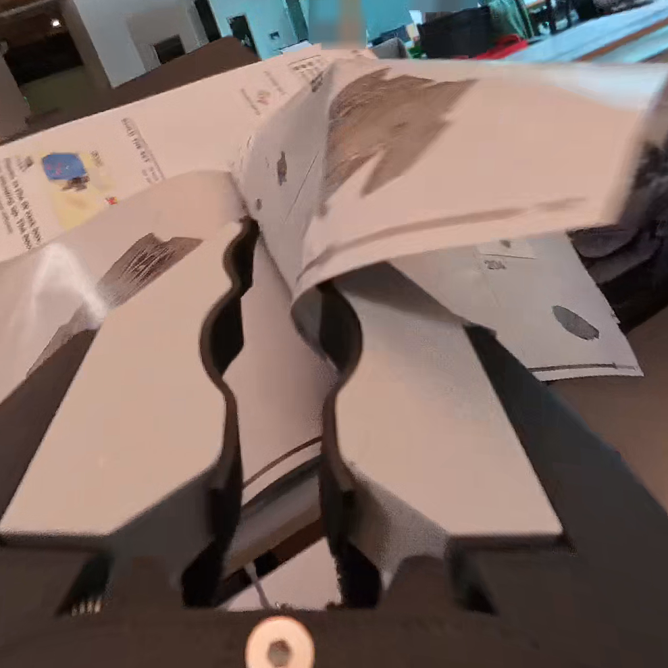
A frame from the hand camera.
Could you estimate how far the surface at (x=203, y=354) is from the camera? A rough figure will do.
3 inches
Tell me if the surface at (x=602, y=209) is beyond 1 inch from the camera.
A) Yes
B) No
A)
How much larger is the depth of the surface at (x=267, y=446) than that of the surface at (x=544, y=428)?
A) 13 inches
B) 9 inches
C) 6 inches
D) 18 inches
C)
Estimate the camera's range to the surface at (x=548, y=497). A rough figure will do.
3 inches
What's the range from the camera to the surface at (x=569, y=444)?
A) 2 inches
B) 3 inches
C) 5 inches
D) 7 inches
B)
